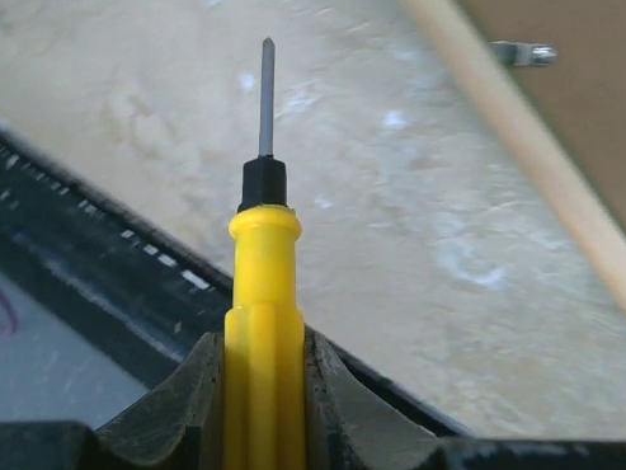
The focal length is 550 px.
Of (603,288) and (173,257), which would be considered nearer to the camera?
(603,288)

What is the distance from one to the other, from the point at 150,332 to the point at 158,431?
307mm

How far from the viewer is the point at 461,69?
0.714 ft

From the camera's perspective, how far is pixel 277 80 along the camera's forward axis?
0.264 metres

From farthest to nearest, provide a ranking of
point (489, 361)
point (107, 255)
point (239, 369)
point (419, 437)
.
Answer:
point (107, 255), point (489, 361), point (239, 369), point (419, 437)

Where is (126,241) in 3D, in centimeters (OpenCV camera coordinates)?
(-12.2, 0.5, 35.2)

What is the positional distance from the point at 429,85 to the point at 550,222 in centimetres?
7.5

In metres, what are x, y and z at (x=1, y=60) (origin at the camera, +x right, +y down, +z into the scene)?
(-0.201, -0.113, 0.343)

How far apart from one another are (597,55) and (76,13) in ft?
0.860

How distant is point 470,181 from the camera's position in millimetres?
241

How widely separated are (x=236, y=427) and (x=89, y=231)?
0.940 feet

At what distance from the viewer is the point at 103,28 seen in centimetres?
29.9

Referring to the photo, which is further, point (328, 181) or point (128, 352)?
point (128, 352)

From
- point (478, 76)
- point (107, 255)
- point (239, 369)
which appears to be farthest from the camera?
point (107, 255)

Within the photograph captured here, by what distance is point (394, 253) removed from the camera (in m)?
0.268

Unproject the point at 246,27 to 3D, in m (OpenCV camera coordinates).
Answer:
(-0.032, -0.098, 0.261)

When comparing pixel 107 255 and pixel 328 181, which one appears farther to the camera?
pixel 107 255

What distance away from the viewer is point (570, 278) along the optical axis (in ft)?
0.776

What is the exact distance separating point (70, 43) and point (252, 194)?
0.232m

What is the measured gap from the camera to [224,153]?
0.957 ft

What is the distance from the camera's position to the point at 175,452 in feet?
0.218

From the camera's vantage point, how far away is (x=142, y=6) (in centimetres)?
28.3
